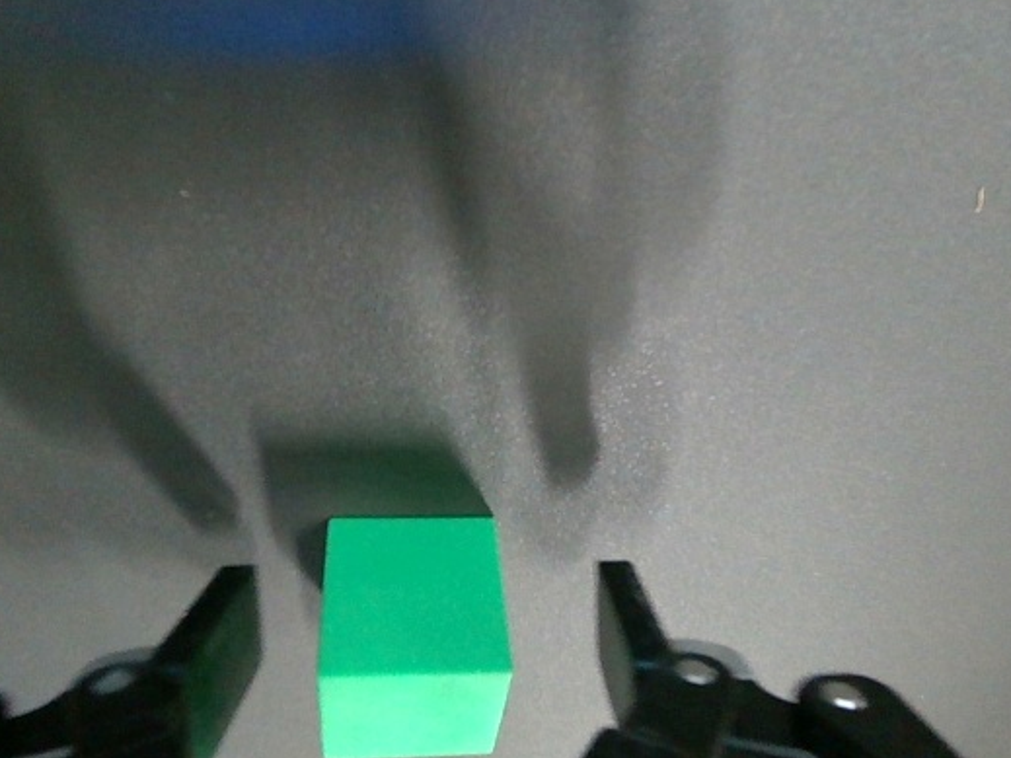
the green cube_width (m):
0.034
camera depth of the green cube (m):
0.135
